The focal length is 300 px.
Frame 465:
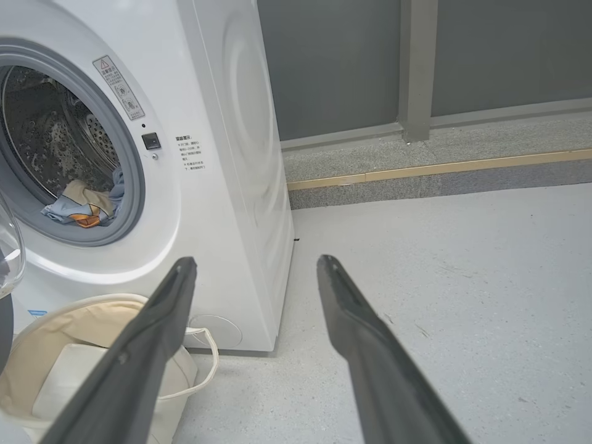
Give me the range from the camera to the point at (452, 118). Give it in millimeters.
About 1270mm.
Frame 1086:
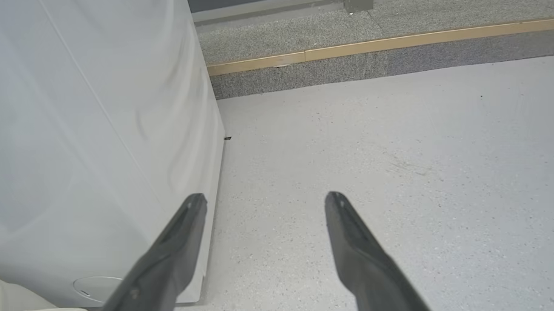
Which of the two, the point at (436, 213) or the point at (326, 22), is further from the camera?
The point at (326, 22).
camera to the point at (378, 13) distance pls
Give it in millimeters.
About 982mm.
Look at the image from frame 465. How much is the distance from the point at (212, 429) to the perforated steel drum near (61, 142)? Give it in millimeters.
About 637mm.
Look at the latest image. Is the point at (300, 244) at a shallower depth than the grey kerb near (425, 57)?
Yes.
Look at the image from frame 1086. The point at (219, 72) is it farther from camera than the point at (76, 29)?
Yes.
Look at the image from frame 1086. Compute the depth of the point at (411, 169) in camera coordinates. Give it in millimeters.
About 644mm.
